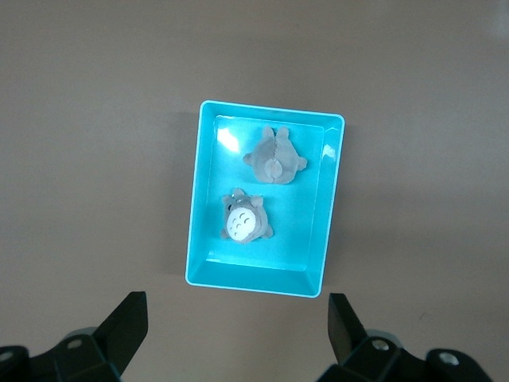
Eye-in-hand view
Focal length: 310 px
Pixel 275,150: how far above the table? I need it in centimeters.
It's 7.5 centimetres up.
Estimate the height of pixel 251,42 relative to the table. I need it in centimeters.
It's 0.0 centimetres up.
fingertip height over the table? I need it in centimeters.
I'd estimate 46.5 centimetres.
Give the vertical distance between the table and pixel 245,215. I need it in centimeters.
It's 7.0 centimetres up.
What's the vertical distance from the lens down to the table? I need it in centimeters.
The camera is at 62.0 centimetres.
